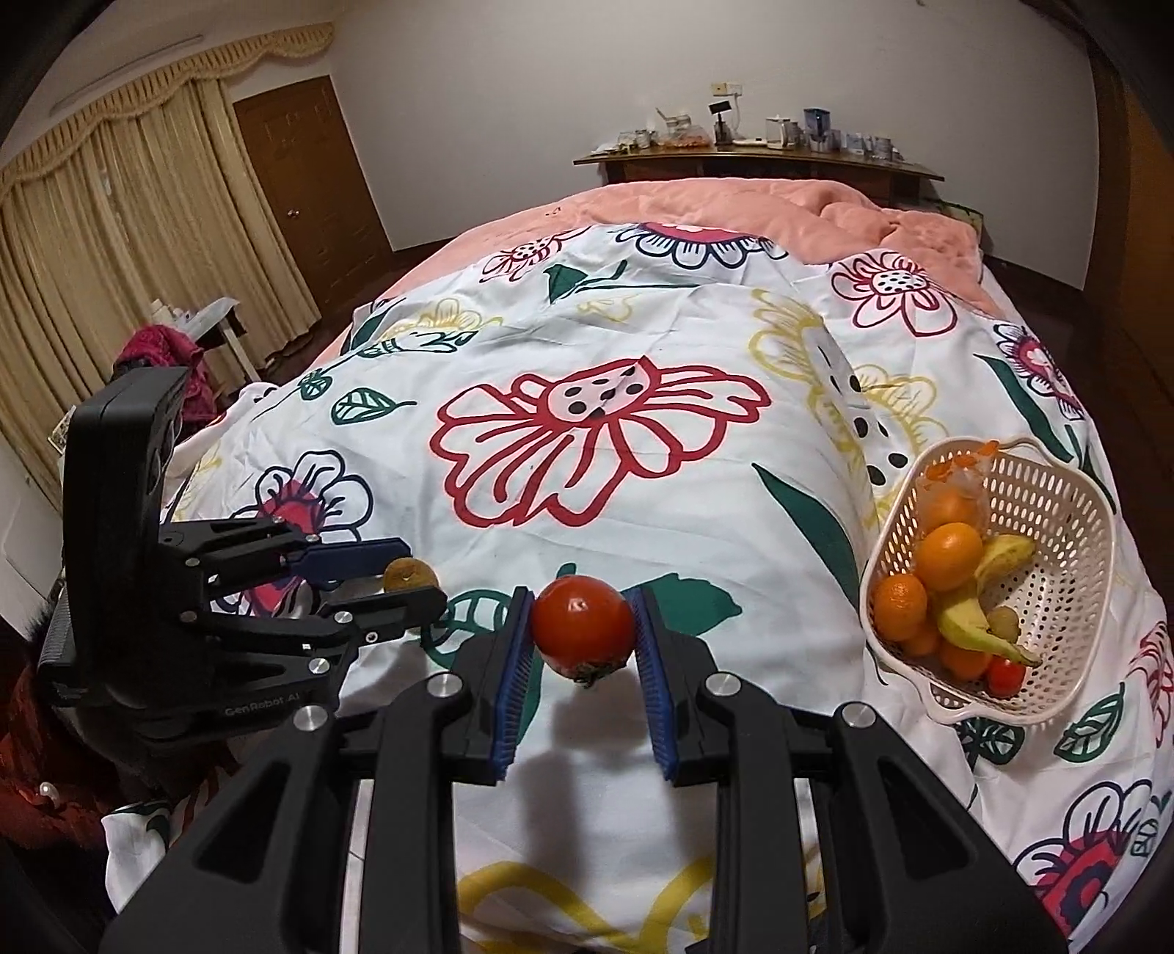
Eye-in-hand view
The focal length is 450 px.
Seen from the camera, the banana at (960, 617) lies at a depth of 180mm.
Measured across, the red tomato at (580, 624) comes to 25mm.
Comparing the flowered bed cover at (703, 415) with the red tomato at (580, 624), the nearer to the camera is the red tomato.
